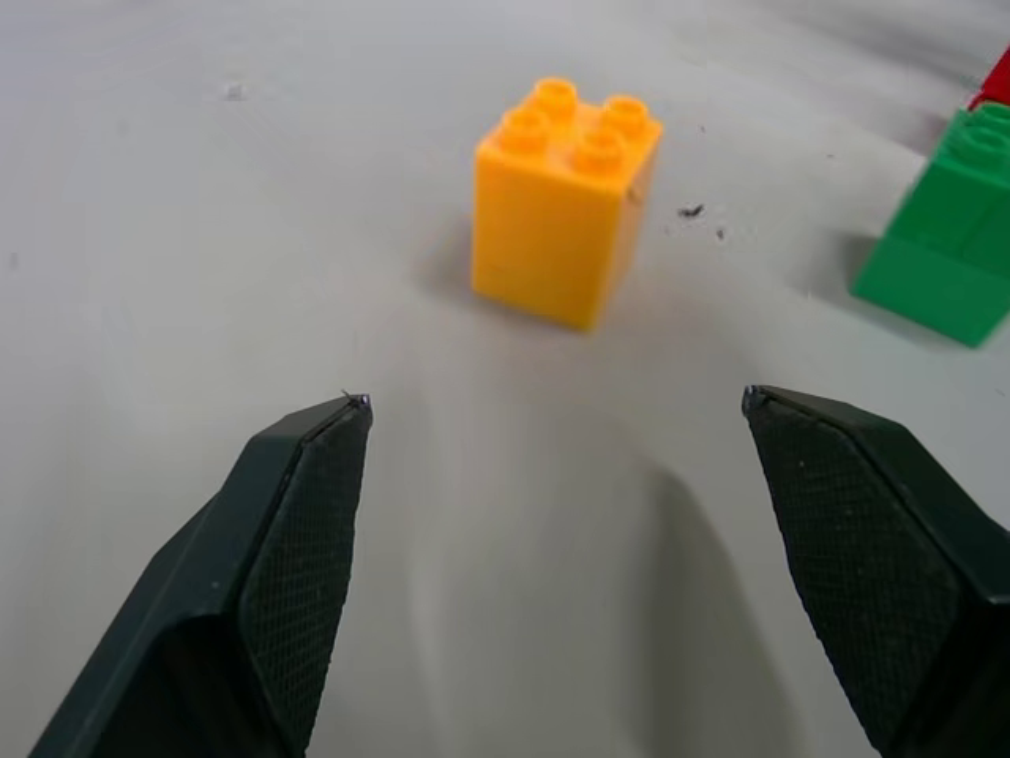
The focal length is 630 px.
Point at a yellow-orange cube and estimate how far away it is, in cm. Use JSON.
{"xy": [565, 165], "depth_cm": 12.1}
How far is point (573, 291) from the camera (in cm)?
13.4
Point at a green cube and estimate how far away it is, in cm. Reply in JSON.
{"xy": [938, 291], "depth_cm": 14.1}
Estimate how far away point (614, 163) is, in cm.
11.9
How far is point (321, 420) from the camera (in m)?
0.083
